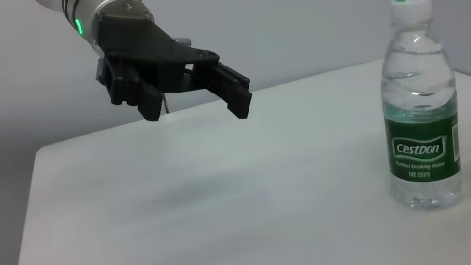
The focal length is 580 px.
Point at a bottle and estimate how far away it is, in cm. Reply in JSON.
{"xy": [419, 115], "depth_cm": 47.3}
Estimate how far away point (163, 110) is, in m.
0.92
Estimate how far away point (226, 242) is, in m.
0.51
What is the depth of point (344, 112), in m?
0.77
